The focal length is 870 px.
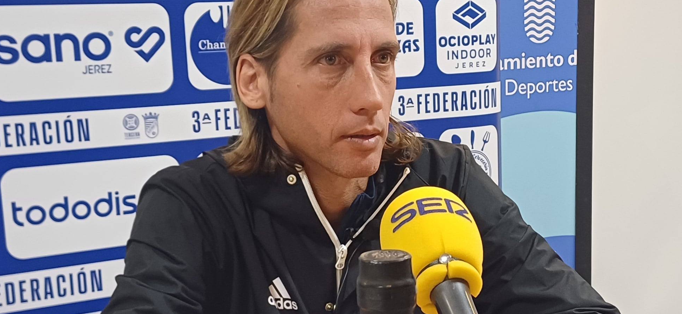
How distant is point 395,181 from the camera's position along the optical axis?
1734 mm

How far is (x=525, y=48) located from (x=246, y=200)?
1.32 m

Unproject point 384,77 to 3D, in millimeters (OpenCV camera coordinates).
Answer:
(85, -155, 1693)

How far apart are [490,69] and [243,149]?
111cm

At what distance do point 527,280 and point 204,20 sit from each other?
1123mm

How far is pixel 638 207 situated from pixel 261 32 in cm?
174

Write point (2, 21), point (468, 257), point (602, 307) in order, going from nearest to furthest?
1. point (468, 257)
2. point (602, 307)
3. point (2, 21)

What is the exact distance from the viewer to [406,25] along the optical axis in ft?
8.08

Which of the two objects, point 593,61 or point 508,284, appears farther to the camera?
point 593,61

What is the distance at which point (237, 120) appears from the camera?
2.31 metres

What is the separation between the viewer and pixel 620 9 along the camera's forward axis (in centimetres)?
278

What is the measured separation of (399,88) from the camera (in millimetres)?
2473

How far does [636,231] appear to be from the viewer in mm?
2928

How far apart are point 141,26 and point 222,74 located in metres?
0.24

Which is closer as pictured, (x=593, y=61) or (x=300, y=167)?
(x=300, y=167)

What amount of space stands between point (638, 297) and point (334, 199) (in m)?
1.68

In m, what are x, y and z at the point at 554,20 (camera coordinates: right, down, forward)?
(0.66, -0.42, 2.69)

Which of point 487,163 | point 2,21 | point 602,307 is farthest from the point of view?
point 487,163

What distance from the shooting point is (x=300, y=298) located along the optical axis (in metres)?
1.63

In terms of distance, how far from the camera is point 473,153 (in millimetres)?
2589

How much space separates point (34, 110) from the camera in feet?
6.93

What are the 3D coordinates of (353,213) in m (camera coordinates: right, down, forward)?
(0.02, 0.11, 1.65)

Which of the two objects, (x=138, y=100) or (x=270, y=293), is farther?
(x=138, y=100)
